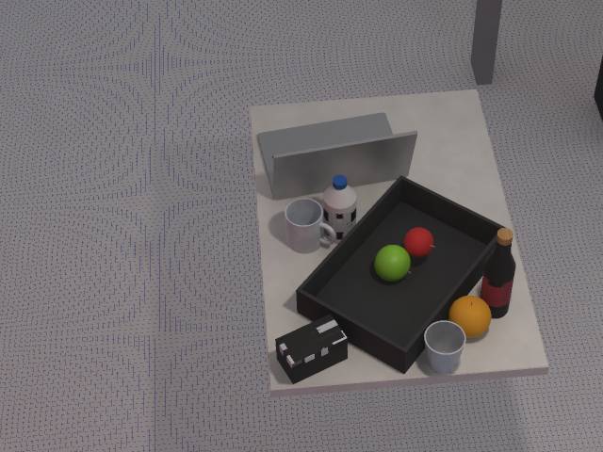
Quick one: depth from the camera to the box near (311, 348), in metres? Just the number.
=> 2.25
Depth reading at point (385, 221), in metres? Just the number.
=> 2.54
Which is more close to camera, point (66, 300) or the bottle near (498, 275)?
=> bottle near (498, 275)
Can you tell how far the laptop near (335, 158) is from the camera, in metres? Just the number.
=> 2.48
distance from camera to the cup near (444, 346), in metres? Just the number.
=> 2.31
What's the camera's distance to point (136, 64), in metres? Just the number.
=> 4.04
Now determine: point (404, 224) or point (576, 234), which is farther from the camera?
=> point (576, 234)
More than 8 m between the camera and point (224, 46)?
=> no
